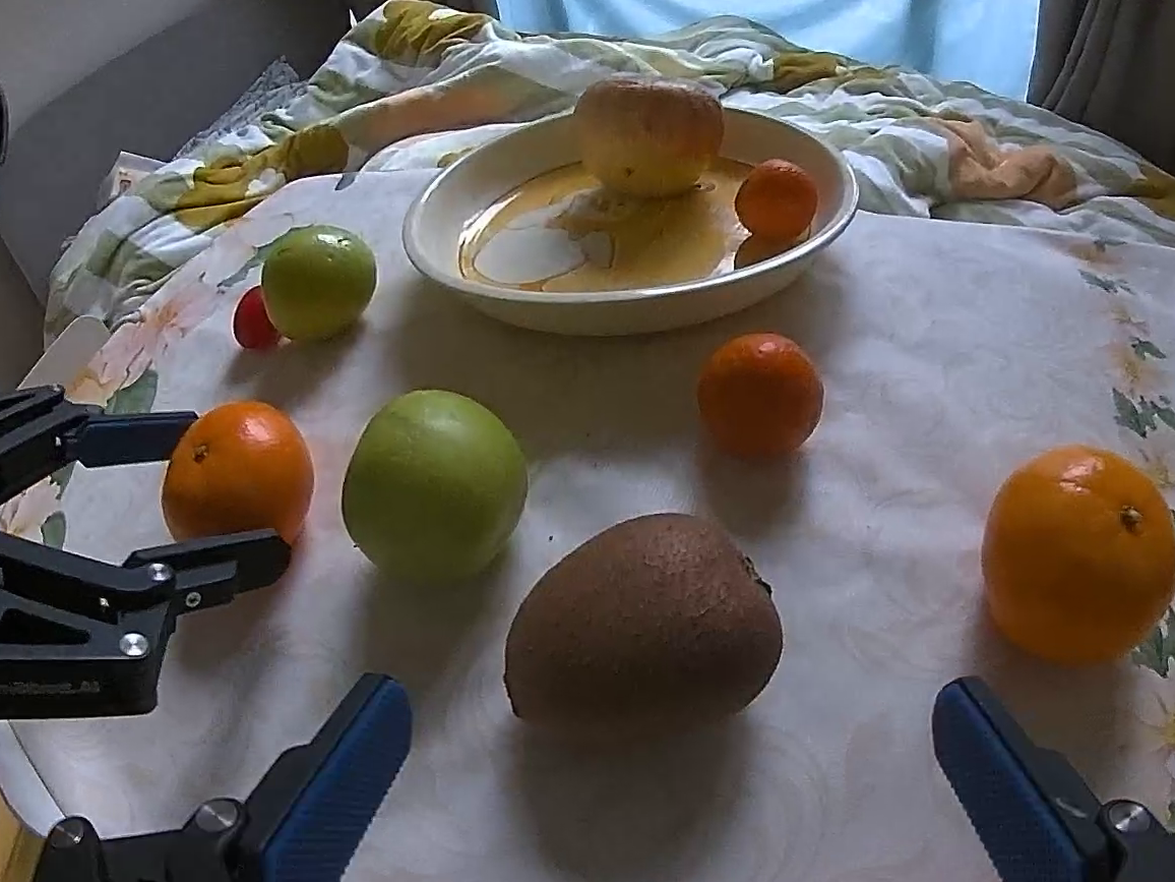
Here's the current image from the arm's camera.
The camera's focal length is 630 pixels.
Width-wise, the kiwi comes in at 6.0 cm.
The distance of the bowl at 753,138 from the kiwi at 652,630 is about 27.8 cm.
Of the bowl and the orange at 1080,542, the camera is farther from the bowl.
